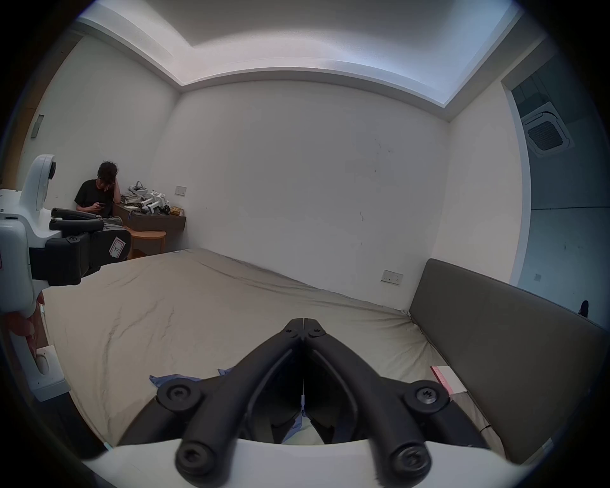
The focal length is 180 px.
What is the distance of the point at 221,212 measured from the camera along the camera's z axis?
1.509 metres

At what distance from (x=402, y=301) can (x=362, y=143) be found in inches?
53.79

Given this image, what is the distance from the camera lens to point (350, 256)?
1.378 m

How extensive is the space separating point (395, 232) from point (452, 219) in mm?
482

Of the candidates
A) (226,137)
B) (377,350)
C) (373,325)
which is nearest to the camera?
(377,350)

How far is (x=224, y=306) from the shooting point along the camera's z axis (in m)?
0.803

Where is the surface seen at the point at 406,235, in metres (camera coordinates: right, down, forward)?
(0.810, -0.072, 1.296)

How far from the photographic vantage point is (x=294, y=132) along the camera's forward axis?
4.450 ft

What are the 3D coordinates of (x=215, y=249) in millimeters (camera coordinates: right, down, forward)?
(-841, 52, 1550)

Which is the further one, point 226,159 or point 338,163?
point 226,159

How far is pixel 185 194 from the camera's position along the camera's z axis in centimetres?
156.2

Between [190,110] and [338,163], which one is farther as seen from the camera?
[190,110]

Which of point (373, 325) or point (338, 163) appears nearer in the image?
point (373, 325)

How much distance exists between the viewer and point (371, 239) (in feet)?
4.407

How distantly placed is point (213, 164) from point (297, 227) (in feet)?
3.449

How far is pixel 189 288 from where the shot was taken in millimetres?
831

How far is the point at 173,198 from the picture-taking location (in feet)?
5.220

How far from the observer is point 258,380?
2.17 inches

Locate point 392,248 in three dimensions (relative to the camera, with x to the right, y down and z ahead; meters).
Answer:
(0.694, 0.032, 1.322)

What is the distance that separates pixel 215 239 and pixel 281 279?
28.73 inches

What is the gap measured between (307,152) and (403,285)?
1349 millimetres

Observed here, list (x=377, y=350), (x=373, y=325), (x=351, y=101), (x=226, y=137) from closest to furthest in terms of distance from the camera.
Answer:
(x=377, y=350)
(x=373, y=325)
(x=351, y=101)
(x=226, y=137)

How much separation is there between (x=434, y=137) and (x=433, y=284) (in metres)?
1.284
